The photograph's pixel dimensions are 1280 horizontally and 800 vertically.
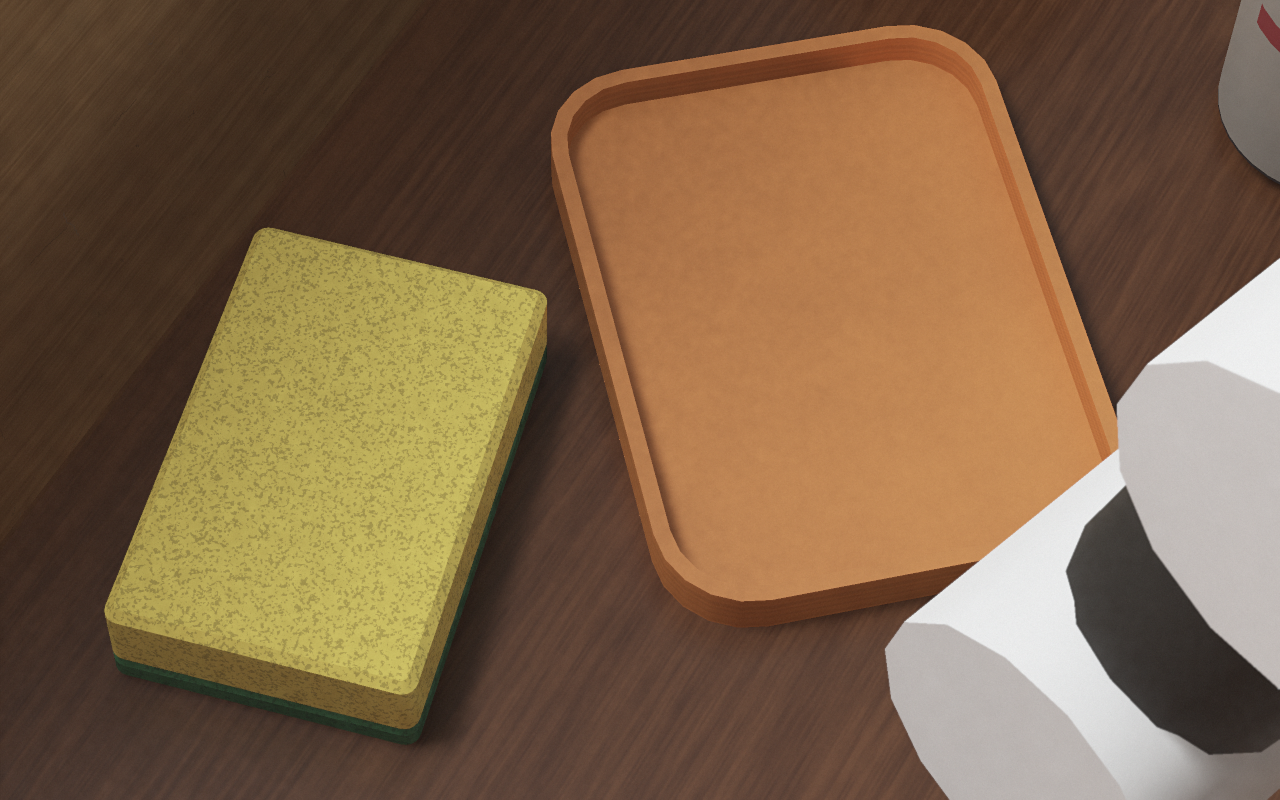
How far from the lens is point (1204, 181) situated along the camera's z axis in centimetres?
78.5

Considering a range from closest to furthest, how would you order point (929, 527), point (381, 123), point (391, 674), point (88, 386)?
point (391, 674) → point (929, 527) → point (381, 123) → point (88, 386)

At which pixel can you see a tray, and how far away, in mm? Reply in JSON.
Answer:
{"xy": [824, 319], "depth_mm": 758}

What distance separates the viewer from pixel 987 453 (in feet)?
2.430

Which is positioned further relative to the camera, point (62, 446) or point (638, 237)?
point (62, 446)

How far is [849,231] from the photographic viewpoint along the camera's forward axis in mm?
771

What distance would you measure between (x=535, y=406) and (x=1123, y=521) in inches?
10.82

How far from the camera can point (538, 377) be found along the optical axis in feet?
2.450

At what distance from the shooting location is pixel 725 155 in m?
0.782

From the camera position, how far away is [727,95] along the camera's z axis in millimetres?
791

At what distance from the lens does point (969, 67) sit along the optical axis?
78.8cm

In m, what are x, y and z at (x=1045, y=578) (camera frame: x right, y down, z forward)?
(0.061, 0.027, 0.513)

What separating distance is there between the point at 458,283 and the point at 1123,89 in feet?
0.560

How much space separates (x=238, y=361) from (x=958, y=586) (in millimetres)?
241

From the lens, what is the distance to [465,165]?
2.566 feet

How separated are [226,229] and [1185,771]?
499 mm

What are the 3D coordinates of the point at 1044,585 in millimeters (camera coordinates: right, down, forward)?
(60, 28, 512)

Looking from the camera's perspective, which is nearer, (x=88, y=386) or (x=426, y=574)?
(x=426, y=574)
